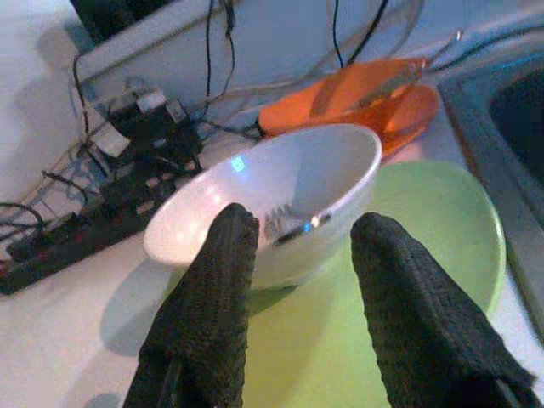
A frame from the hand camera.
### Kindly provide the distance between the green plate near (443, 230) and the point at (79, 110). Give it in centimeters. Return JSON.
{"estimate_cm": 71.4}

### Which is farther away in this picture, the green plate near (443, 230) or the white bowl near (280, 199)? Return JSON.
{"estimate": "white bowl"}

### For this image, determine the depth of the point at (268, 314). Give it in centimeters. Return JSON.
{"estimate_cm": 20.6}

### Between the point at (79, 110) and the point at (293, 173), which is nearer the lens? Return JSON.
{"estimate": "point at (293, 173)"}

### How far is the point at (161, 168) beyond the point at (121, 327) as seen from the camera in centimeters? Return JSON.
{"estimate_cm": 26.7}

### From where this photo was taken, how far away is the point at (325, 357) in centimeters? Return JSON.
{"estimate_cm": 16.8}

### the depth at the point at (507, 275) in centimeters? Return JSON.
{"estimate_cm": 16.9}

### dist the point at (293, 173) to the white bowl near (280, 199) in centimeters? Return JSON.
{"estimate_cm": 2.2}

